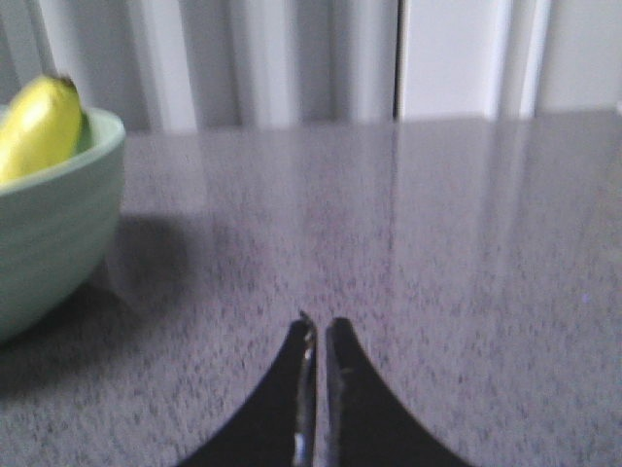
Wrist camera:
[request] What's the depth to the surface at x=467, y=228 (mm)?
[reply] 347 mm
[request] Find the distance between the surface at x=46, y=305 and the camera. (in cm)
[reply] 23.5 cm
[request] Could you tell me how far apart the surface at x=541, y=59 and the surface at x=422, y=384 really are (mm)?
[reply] 544 mm
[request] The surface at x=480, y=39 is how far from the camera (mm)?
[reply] 606 mm
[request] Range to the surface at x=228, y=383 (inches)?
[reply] 8.5 in
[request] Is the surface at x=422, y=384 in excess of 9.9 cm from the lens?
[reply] Yes
